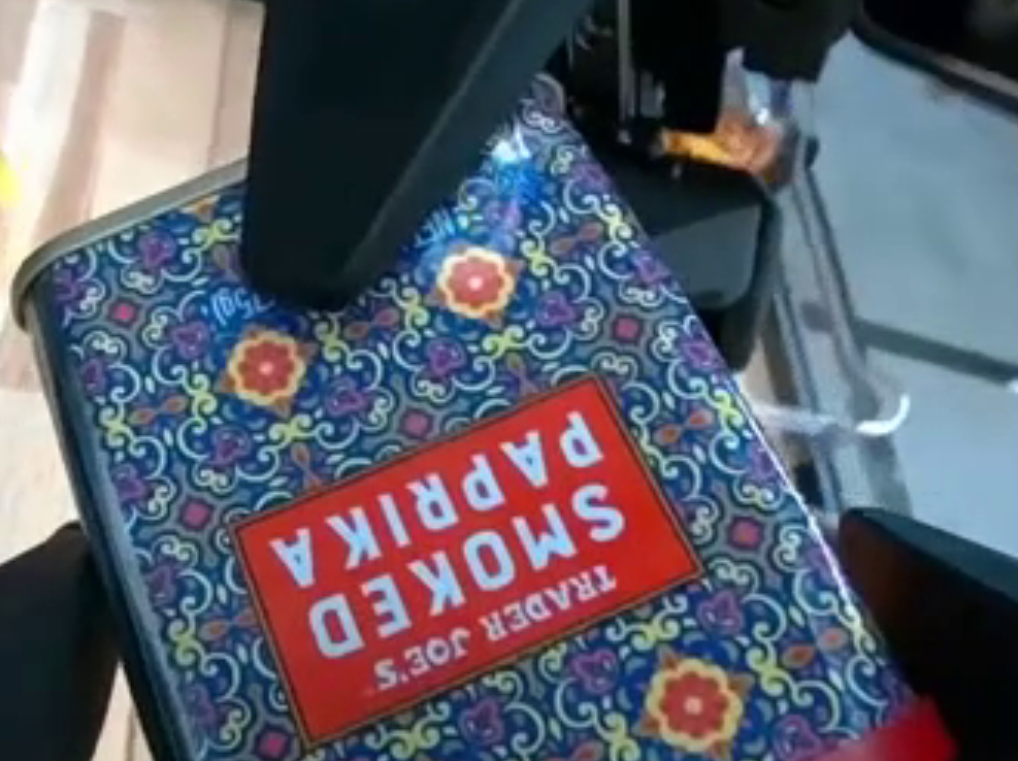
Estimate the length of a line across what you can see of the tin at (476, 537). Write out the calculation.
Real size ≈ 6.0 cm
Endpoints: (131, 683), (753, 421)
Size in the image = √((753 − 131)² + (683 − 421)²) = 675 px
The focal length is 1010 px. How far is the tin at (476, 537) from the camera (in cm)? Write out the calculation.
Distance from the camera = focal length × real size ÷ size in the image = 1010 × 6.0 ÷ 675 = 9.0 cm
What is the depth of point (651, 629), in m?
0.085
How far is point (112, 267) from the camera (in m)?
0.103
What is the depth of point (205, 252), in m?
0.102
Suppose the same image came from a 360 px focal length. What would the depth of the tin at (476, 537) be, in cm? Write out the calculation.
Distance from the camera = focal length × real size ÷ size in the image = 360 × 6.0 ÷ 675 = 3.2 cm
